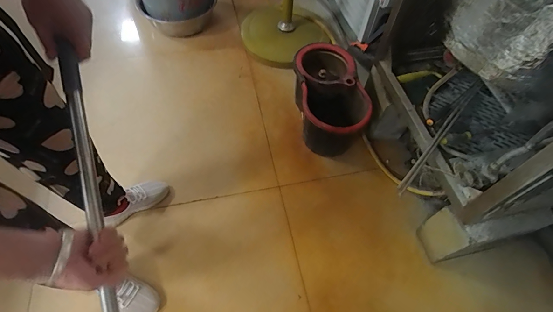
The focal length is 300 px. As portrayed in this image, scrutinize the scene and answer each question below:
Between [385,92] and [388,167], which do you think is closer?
[385,92]

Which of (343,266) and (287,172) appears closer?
(343,266)

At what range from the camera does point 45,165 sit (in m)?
0.656

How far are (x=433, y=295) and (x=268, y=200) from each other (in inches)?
23.77

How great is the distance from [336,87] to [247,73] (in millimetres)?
499

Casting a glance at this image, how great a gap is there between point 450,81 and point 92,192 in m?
1.134

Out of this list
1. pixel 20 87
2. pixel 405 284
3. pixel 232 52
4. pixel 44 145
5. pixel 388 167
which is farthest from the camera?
pixel 232 52

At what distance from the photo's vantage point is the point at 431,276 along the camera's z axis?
959 millimetres

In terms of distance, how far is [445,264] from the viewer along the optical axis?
3.203 ft

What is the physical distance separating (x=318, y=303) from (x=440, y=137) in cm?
62.3

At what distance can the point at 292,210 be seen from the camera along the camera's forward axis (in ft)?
3.518

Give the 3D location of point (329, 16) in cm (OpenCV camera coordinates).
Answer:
(31.8, -83.0, 179.8)

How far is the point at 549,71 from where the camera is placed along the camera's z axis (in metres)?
0.602

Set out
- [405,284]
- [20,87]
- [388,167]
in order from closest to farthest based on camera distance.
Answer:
[20,87]
[405,284]
[388,167]

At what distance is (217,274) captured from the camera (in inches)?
37.75

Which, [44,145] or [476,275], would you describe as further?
[476,275]

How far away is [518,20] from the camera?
0.624 metres

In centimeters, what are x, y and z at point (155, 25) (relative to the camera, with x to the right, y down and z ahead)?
(-61.0, -65.2, 151.5)

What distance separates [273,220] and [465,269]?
0.645 meters

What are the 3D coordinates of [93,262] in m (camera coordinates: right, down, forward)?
(-0.251, 0.146, 0.413)

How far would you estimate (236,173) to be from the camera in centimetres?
115.5

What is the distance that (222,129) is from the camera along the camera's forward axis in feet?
4.306

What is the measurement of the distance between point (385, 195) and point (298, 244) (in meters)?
0.357
